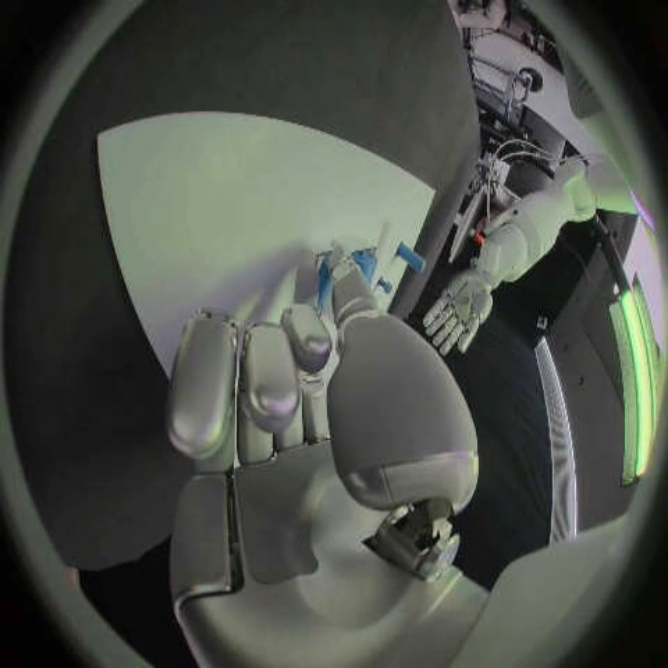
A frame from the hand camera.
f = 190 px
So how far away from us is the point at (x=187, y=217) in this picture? Approx. 0.070 m
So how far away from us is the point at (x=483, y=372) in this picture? Approx. 1.224 m
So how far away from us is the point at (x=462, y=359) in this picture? Approx. 1.239 m
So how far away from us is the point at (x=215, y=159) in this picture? Approx. 0.066 m
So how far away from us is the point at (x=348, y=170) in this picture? Approx. 0.131 m
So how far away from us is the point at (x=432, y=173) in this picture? Approx. 0.239 m
